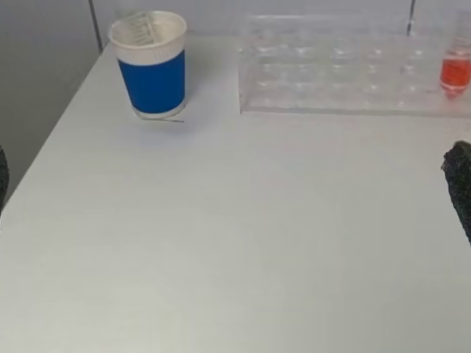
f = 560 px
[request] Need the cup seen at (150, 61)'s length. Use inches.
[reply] 4.3 inches
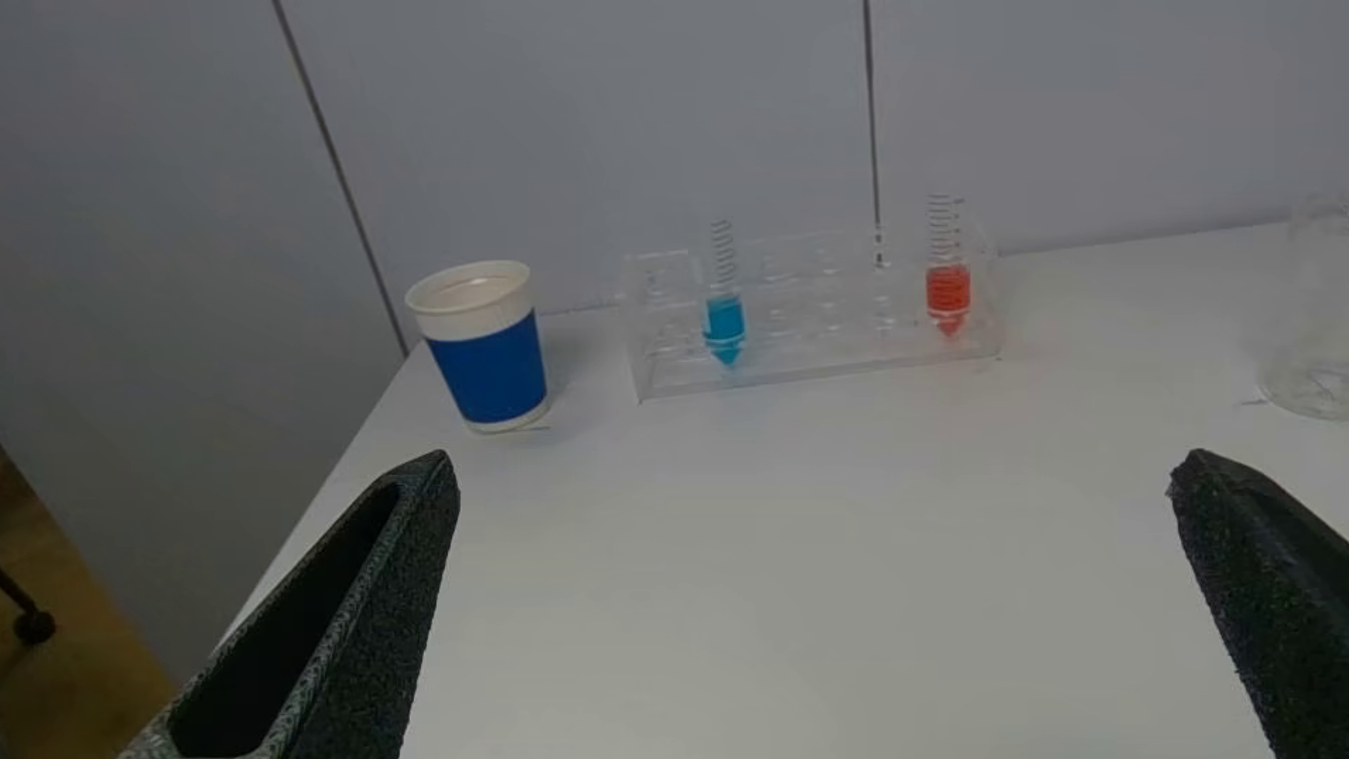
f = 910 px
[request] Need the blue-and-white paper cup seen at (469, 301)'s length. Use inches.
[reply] 4.5 inches
